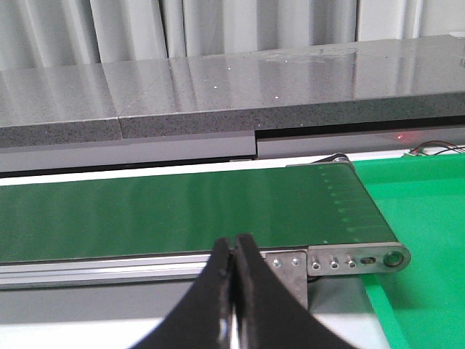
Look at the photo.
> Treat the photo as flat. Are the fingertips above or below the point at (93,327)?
The fingertips appear above the point at (93,327) in the photo.
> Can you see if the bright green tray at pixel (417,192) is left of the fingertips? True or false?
false
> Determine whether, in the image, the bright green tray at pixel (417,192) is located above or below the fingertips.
In the image, the bright green tray at pixel (417,192) is above the fingertips.
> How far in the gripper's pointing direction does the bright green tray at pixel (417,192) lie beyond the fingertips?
334 millimeters or so.
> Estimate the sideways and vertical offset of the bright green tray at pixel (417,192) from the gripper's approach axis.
It's 240 millimeters to the right and 127 millimeters down in the gripper's frame.
